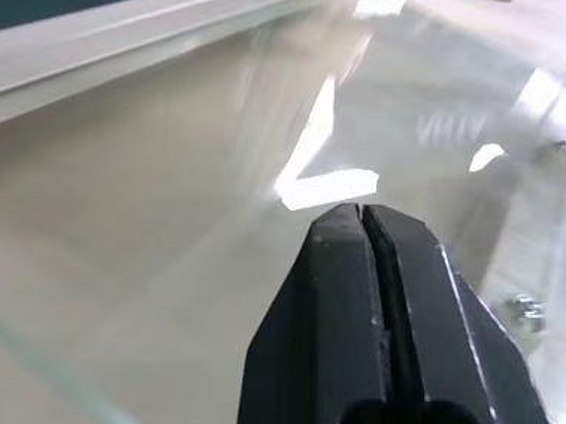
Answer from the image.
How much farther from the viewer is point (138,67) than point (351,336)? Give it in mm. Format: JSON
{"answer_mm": 144}
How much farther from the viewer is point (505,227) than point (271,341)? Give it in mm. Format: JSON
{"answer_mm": 182}
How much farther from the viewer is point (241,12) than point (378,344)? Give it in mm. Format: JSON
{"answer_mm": 203}
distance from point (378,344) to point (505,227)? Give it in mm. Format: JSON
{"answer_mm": 206}
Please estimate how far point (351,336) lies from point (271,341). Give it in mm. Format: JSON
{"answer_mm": 10}
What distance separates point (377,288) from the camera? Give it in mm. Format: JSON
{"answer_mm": 70}
